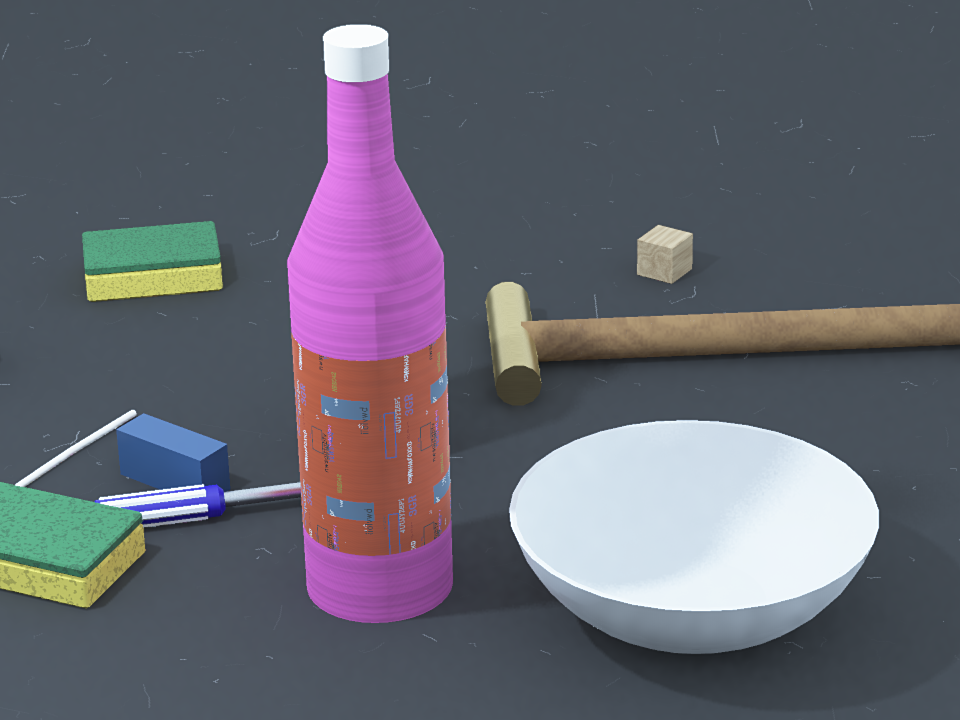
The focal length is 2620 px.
<question>i need the depth for the block at x=664, y=254</question>
<answer>5.4 feet</answer>
<question>i need the depth for the bowl at x=693, y=532</question>
<answer>4.5 feet</answer>
<question>i need the depth for the screwdriver at x=195, y=502</question>
<answer>4.6 feet</answer>
<question>i need the depth for the hammer at x=693, y=335</question>
<answer>5.1 feet</answer>
<question>i need the depth for pixel x=676, y=113</question>
<answer>6.3 feet</answer>
<question>i need the depth for pixel x=430, y=268</question>
<answer>4.1 feet</answer>
<question>What is the distance between pixel x=159, y=243 and the hammer at x=693, y=335, measured point to point?</question>
<answer>1.2 feet</answer>
